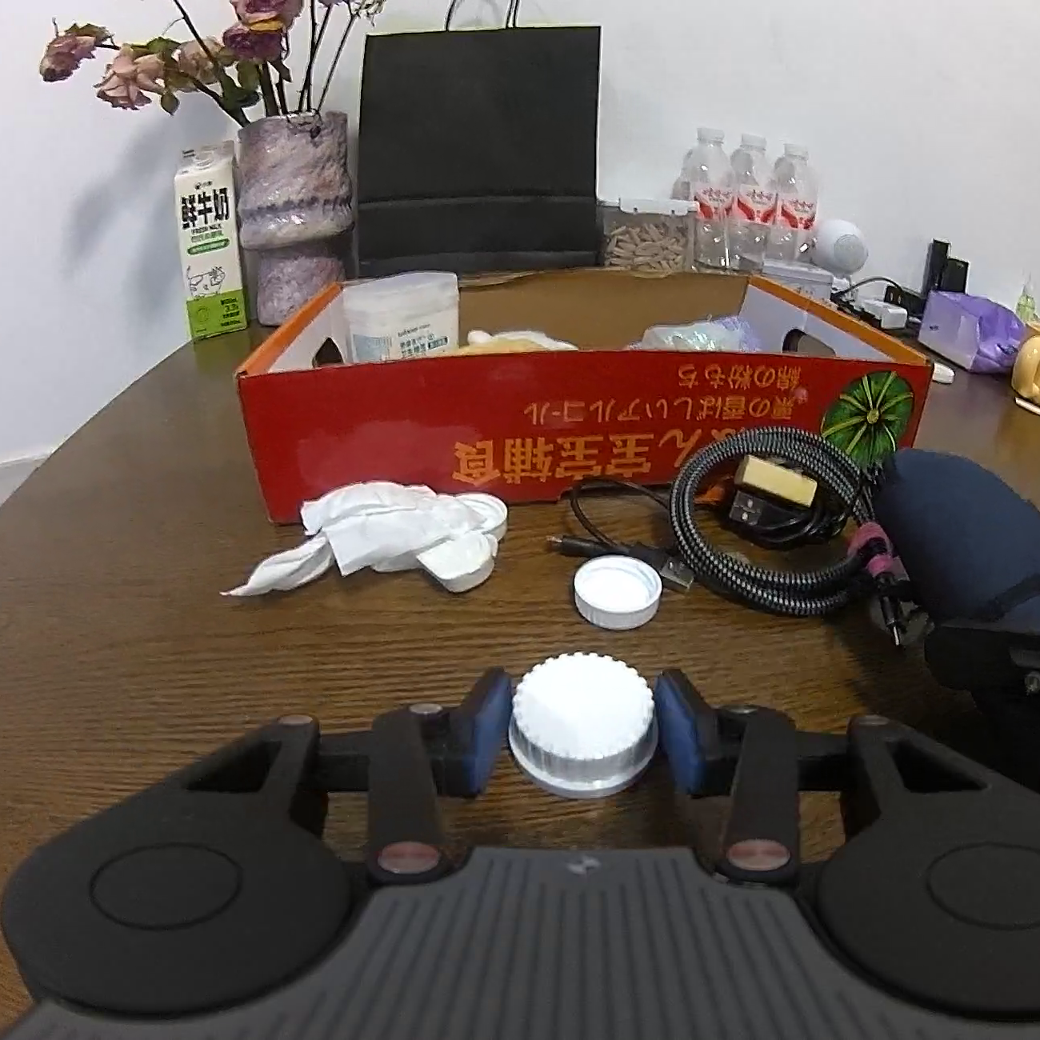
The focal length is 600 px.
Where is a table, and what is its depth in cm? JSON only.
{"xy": [111, 641], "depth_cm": 17.7}
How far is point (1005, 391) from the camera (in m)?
0.498
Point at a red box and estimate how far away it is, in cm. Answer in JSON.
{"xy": [583, 437], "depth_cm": 24.7}
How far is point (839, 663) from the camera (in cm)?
19.0
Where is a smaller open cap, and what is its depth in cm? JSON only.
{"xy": [617, 590], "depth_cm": 20.4}
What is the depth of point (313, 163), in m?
0.484
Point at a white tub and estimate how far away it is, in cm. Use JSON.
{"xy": [403, 317], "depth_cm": 29.4}
